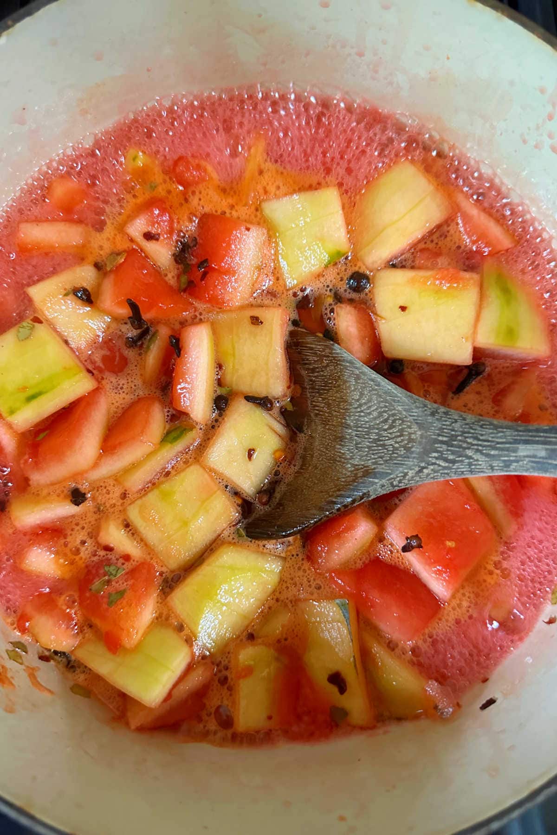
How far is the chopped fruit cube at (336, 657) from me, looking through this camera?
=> 196 mm
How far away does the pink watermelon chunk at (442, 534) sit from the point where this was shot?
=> 199 mm
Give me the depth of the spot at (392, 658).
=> 200 mm
